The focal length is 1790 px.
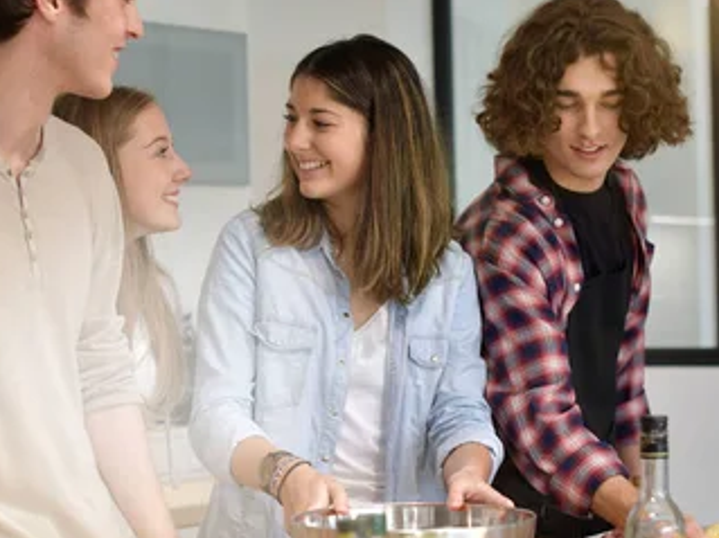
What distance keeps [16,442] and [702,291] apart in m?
3.38

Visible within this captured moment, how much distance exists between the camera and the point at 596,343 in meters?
2.90

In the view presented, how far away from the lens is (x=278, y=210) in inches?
108

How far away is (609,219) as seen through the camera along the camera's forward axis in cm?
292

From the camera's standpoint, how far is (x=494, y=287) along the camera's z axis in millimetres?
2779

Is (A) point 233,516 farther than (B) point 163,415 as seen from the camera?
No

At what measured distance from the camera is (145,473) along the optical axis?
2.37 meters

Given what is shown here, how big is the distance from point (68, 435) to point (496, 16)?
3.63 metres

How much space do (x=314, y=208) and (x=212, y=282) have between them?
20cm

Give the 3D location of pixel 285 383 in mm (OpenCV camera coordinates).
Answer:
(-112, 172, 2686)

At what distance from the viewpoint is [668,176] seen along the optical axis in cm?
532

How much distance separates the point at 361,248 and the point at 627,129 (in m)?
0.50

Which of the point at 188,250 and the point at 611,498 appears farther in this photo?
the point at 188,250

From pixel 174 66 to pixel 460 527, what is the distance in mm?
2615

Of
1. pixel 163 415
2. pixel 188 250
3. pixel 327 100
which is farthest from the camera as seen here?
pixel 188 250

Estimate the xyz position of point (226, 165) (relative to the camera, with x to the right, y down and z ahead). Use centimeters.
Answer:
(-35, -27, 473)

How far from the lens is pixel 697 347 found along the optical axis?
17.3 ft

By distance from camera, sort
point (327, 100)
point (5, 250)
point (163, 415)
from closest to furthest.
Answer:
point (5, 250), point (327, 100), point (163, 415)

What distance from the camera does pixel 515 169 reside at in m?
2.88

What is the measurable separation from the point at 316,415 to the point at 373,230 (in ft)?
0.96

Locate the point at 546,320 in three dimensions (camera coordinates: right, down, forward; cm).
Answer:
(29, 8, 274)

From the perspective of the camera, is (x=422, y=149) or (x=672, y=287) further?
(x=672, y=287)

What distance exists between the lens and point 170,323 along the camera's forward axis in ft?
11.8
